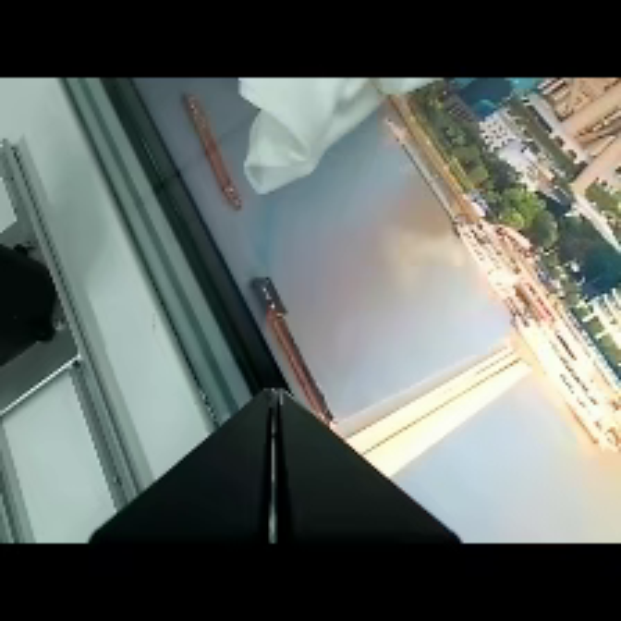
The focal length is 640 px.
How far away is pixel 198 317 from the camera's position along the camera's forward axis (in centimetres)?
56.1

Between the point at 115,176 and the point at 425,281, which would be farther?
the point at 115,176

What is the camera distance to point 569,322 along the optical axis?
421mm

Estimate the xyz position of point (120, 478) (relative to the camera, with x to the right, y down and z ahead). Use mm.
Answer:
(-130, 117, 554)

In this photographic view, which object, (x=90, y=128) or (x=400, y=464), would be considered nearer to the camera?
(x=400, y=464)

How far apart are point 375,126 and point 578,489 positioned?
31.8cm

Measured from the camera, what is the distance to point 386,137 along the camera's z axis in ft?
1.702

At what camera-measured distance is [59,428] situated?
602 millimetres

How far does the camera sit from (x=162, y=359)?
22.35 inches

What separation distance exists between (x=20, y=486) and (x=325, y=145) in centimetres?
42.2

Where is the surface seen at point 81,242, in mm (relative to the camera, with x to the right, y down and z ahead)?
(-192, -104, 650)

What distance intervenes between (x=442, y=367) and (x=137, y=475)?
27.3cm

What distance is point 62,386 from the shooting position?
24.07 inches

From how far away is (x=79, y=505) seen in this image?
56.8cm

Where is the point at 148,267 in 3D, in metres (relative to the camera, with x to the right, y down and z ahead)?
(-0.115, -0.073, 0.603)

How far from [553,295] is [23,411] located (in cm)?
48.7

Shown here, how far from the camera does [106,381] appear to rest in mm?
589

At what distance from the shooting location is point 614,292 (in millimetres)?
413

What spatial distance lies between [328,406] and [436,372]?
0.277 feet

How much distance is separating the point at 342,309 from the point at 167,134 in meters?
0.276
